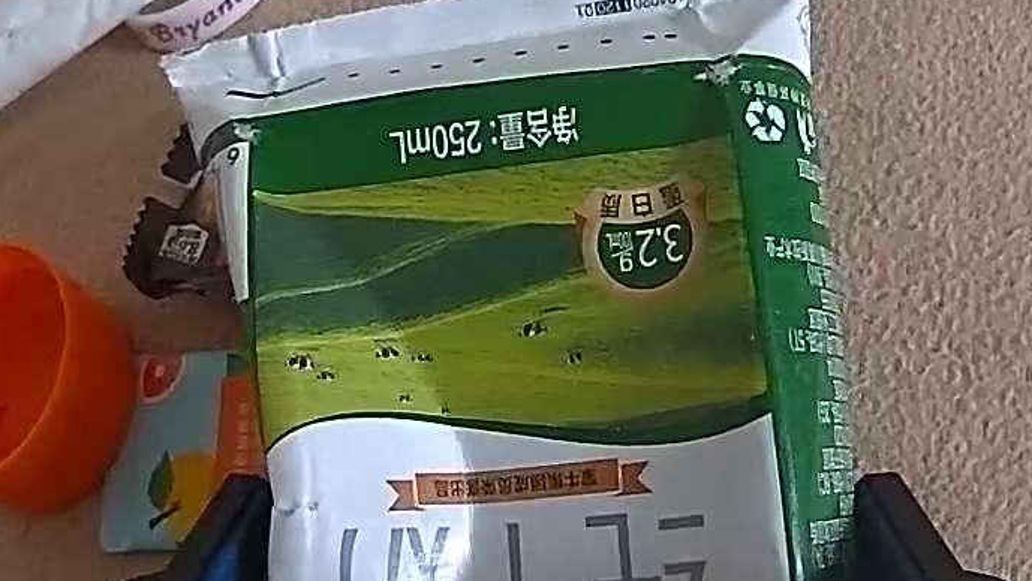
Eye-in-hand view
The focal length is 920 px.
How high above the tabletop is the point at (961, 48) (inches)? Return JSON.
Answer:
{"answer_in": 0.0}
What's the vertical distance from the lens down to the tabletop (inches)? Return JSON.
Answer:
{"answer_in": 5.5}
